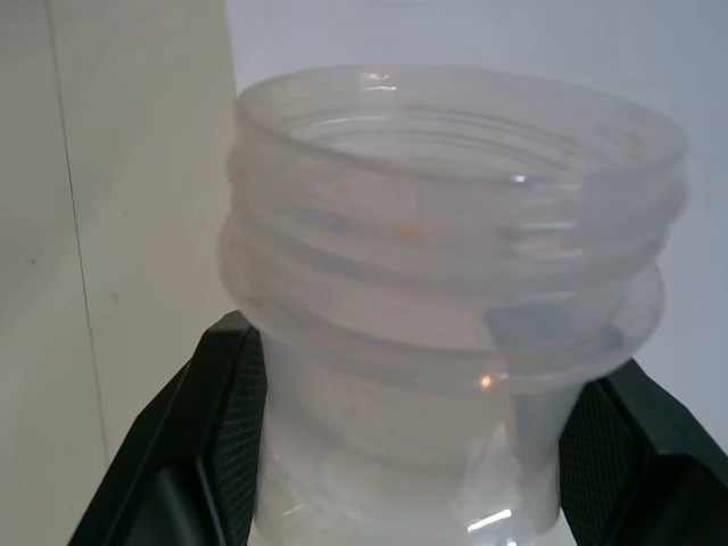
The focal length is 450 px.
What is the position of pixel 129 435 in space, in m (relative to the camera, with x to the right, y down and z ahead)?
(-0.032, 0.023, 0.062)

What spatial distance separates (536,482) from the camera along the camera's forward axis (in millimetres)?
74

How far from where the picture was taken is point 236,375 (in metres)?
0.066

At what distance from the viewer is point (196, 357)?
7.0 centimetres

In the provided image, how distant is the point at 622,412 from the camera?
2.50 inches

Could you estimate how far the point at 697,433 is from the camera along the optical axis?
0.201 feet

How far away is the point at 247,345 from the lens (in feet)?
0.232

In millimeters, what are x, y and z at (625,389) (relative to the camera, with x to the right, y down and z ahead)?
(39, 17, 65)

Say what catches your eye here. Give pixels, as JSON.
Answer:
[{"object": "clear flask", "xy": [454, 262]}]

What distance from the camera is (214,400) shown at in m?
0.063

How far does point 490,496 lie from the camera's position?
73mm
